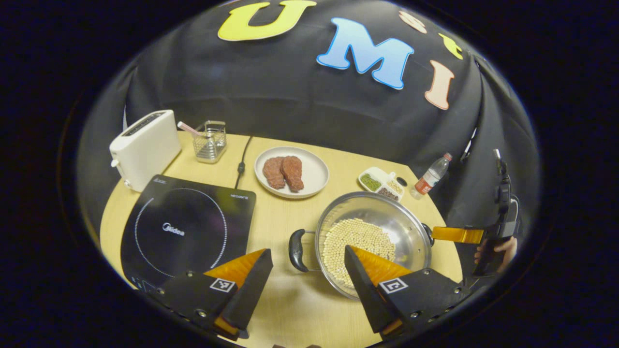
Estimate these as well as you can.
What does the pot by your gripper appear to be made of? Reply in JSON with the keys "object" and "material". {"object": "pot", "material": "shiny metal, likely stainless steel"}
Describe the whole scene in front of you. I'm looking through a wide, round view at a light wooden table set up like a small kitchen, with my gripper's fingers in the foreground. On the table are a cooktop, a white toaster, a plate with reddish-brown pieces that look like meat, and a metal pot holding many small pale pieces. Behind it hangs a dark cloth with large colorful letters on it.
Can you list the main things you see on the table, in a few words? Toaster, cooktop, wire basket, plate of meat, pot, small divided dish, bottle
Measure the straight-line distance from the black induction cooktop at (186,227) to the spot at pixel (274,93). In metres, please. 0.554m
